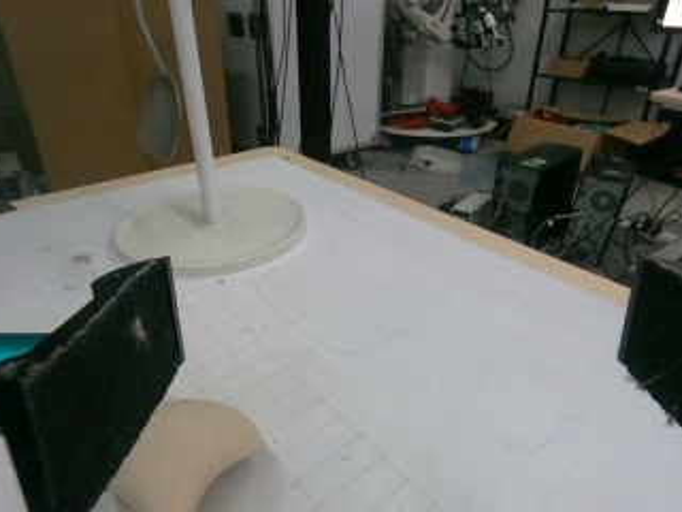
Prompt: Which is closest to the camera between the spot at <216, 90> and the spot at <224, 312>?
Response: spot at <224, 312>

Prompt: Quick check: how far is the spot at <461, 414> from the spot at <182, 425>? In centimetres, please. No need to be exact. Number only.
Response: 17

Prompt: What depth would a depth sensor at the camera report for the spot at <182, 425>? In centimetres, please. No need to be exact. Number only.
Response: 23

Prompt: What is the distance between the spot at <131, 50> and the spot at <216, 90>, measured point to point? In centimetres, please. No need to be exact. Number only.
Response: 36

